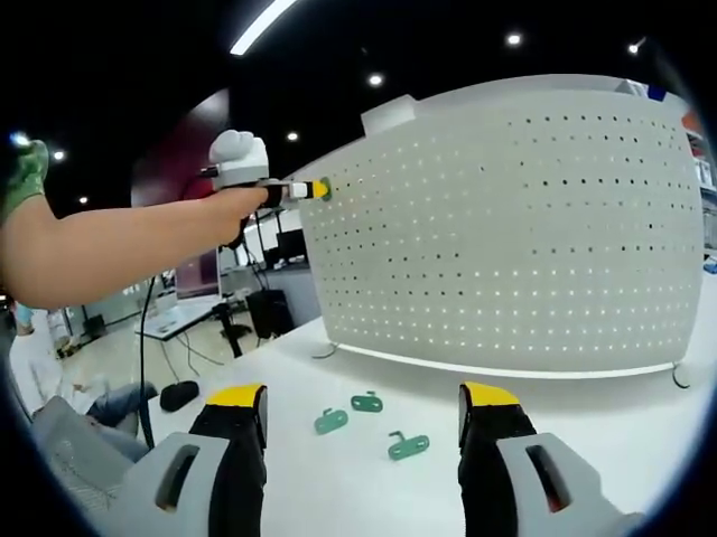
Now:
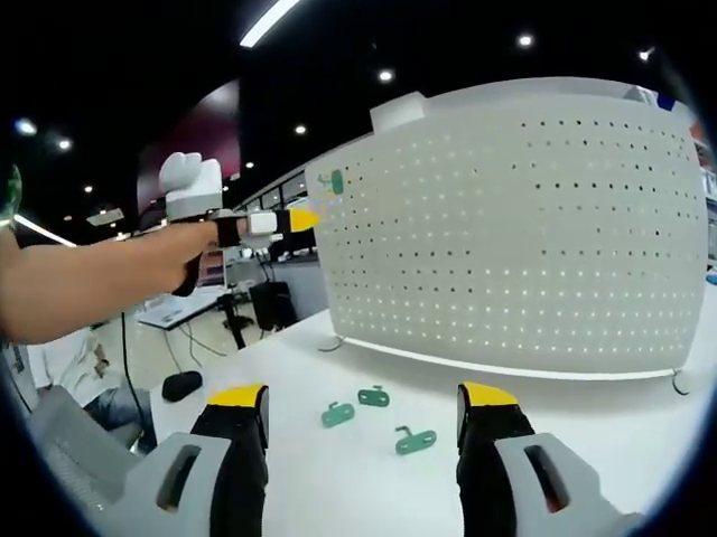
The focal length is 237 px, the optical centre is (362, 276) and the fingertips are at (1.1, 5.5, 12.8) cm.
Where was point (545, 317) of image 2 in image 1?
[537, 317]
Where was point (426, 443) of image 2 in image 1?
[419, 448]
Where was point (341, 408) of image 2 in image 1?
[335, 415]
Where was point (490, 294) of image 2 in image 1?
[480, 296]
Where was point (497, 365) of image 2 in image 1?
[490, 367]
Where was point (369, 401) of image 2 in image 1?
[362, 407]
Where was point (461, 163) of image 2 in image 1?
[450, 165]
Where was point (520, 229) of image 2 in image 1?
[510, 229]
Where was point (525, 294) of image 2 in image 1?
[517, 295]
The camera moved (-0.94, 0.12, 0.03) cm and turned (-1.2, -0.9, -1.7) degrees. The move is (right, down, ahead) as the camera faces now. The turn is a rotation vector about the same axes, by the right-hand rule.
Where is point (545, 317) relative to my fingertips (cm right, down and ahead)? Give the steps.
Same point in image 1: (537, 317)
Lens distortion: too large to triangulate
Depth ≈ 23.2 cm
Right of the camera ≈ 23.1 cm
Down from the camera ≈ 5.2 cm
From the fingertips = (right, down, depth) - fingertips = (23.1, 5.2, 23.2) - (1.1, 5.5, 12.8) = (22.0, -0.3, 10.4) cm
Would closing now pinch that exact spot? no
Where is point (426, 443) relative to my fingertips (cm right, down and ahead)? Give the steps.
Same point in image 1: (419, 448)
Lens distortion: too large to triangulate
Depth ≈ 19.5 cm
Right of the camera ≈ 6.6 cm
Down from the camera ≈ 17.4 cm
From the fingertips = (right, down, depth) - fingertips = (6.6, 17.4, 19.5) - (1.1, 5.5, 12.8) = (5.5, 11.9, 6.7) cm
Would closing now pinch that exact spot? no
